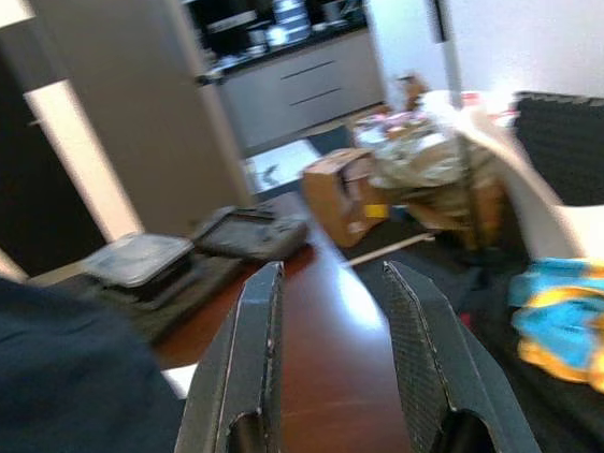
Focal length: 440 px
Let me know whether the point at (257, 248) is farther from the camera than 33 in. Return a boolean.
false

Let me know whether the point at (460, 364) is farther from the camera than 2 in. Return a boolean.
true

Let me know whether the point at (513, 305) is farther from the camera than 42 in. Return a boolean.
false

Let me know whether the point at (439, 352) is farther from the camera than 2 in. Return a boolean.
true

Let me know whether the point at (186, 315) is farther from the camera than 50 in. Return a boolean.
false

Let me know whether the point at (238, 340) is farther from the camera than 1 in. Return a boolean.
true

